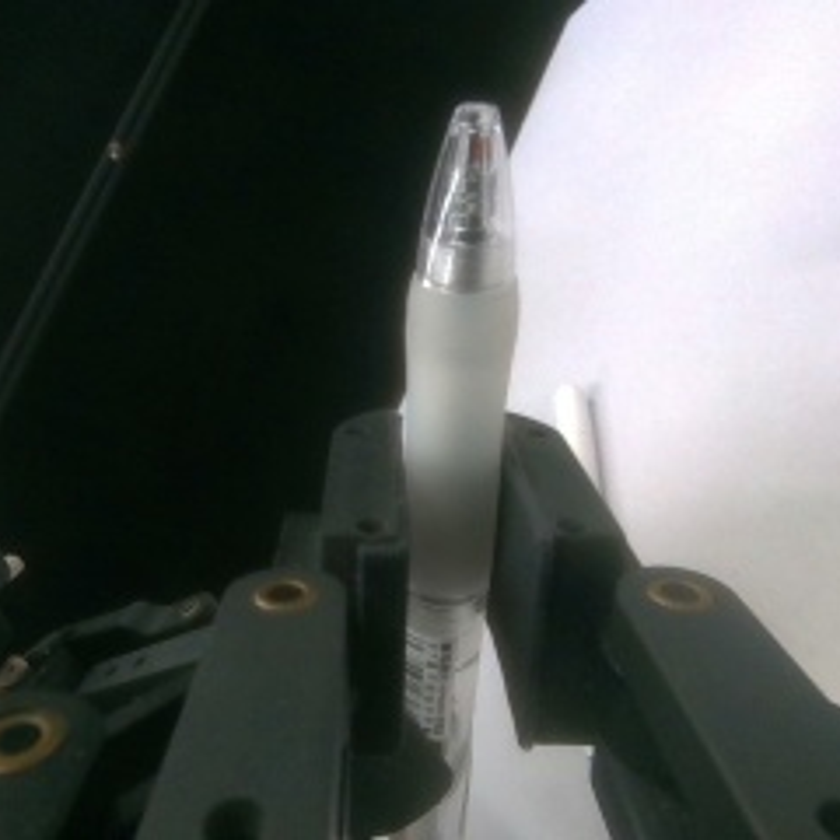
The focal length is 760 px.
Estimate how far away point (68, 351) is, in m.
1.150
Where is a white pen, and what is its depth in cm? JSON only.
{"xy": [463, 288], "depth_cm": 7.8}
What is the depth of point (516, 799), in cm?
22.7
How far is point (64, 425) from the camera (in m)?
1.148
